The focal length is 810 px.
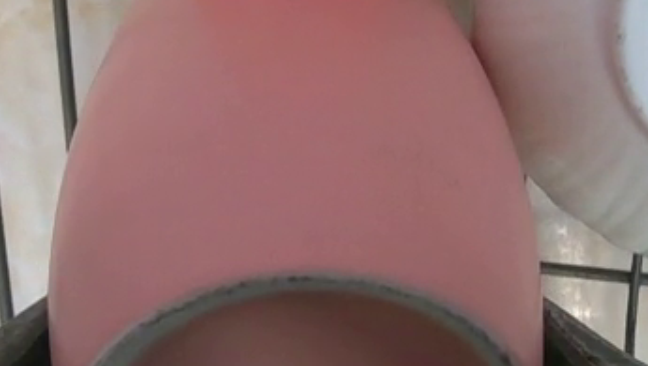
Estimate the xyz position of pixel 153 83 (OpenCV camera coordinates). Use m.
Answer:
(-0.024, -0.014, 0.112)

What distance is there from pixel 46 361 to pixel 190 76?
45 millimetres

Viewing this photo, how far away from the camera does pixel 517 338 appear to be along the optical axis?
10.1 cm

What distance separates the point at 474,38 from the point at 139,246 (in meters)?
0.083

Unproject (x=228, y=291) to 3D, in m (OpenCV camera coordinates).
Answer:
(-0.010, 0.012, 0.089)

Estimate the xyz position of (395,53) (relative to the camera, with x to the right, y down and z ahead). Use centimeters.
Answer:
(1.0, -1.8, 11.6)

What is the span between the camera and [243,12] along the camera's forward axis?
11.9 centimetres

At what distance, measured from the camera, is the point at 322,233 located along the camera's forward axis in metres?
0.092

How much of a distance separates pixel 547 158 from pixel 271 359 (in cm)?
6.7

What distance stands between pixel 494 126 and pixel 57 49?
186mm

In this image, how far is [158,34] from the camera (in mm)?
121

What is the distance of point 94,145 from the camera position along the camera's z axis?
11.2cm

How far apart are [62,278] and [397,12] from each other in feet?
0.206

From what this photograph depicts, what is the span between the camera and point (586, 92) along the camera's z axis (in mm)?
138

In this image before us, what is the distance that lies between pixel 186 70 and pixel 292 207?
0.029 meters

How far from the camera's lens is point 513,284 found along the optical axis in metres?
0.104

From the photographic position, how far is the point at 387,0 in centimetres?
12.7

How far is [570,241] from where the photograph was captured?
0.231 m
